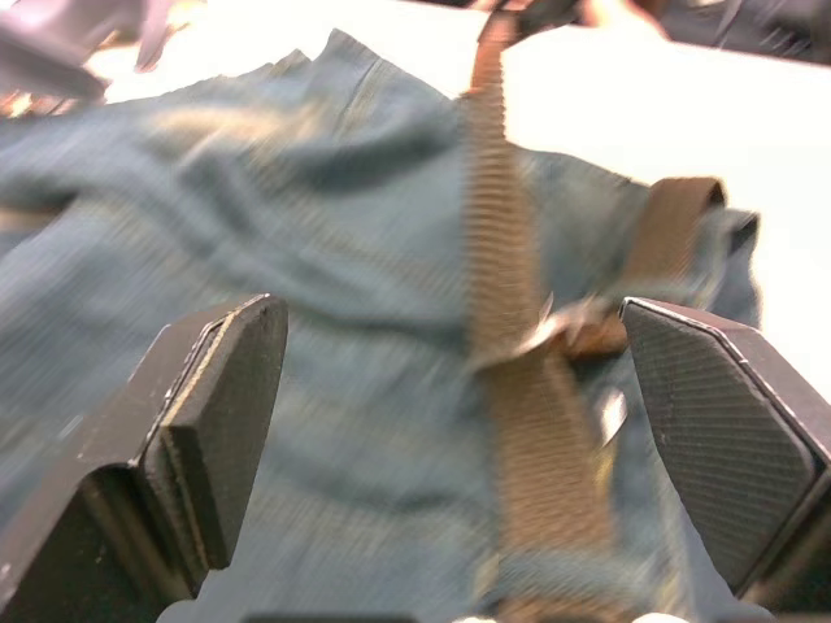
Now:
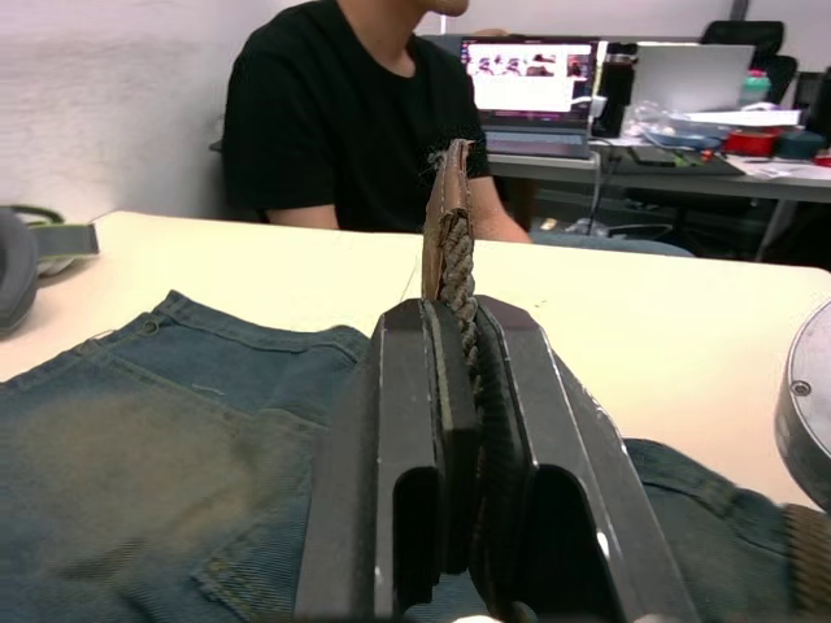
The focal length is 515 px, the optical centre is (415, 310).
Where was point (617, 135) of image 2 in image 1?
out of view
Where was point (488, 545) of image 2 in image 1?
on the gripper
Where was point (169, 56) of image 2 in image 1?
out of view
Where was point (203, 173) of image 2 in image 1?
out of view
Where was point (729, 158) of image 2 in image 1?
out of view
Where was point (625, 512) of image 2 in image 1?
on the gripper
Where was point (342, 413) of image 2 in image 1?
on the gripper
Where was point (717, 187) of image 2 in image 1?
out of view
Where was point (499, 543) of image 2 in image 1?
on the gripper
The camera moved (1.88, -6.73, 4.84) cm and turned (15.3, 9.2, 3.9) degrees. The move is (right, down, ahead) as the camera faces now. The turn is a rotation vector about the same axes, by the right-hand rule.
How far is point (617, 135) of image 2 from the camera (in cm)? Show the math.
Same point in image 1: out of view, so can't triangulate
Depth by eye ≈ 126.2 cm
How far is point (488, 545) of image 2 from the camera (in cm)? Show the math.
Same point in image 1: it moves with the camera, so can't triangulate
Depth by eye ≈ 6.5 cm
